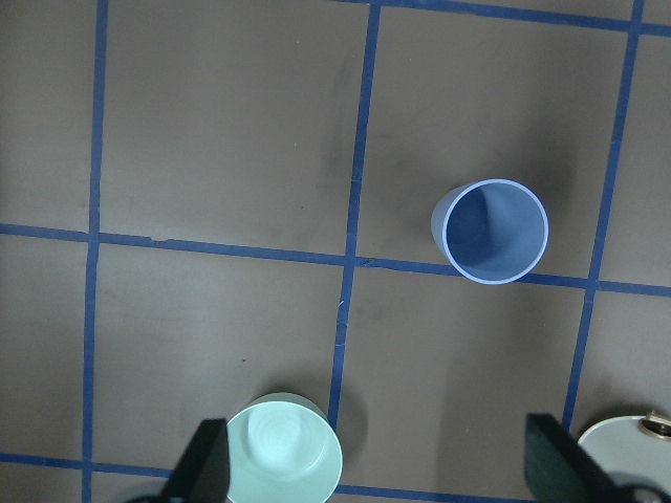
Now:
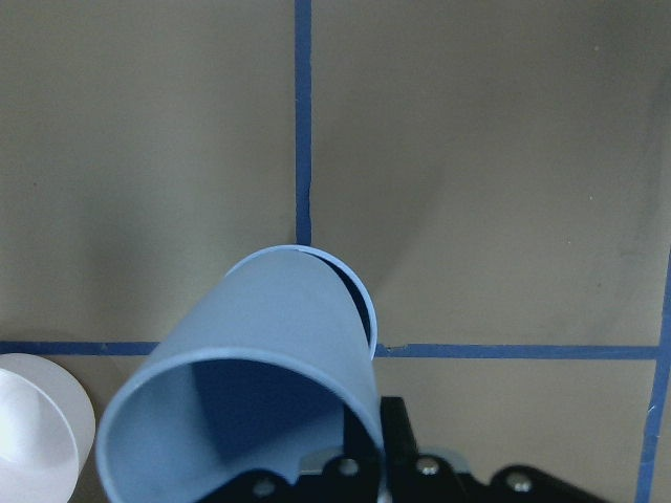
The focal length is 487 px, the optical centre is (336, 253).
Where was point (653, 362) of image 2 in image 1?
[341, 267]
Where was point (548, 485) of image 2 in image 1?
on the gripper
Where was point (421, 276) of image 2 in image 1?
[179, 189]
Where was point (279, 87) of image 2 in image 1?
[85, 47]
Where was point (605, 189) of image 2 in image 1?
[305, 139]
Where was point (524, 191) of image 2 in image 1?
[250, 135]
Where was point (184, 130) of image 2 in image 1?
[18, 70]
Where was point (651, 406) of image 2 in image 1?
[341, 300]
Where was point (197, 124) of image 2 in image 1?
[28, 67]
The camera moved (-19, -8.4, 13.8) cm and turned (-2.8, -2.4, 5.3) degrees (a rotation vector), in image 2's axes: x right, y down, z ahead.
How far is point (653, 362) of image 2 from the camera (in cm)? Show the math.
In image 1: (341, 267)
Lens distortion: small
With the camera's turn undone = (341, 267) rotated by (2.8, 2.4, -5.3) degrees = (362, 242)
Disparity in x = 362 − 653 = -291 px
Pixels from centre = 362 − 336 = 26 px
Depth = (focal length × move right − pixels from centre × move ahead) / disparity = (487 × (-19) − 26 × 13.8) / (-291) = (-9253 − 358.8) / (-291) = -9611.8 / (-291) = 33.0 cm
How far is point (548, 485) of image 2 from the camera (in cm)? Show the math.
In image 1: it moves with the camera, so can't triangulate
Depth ≈ 10.4 cm
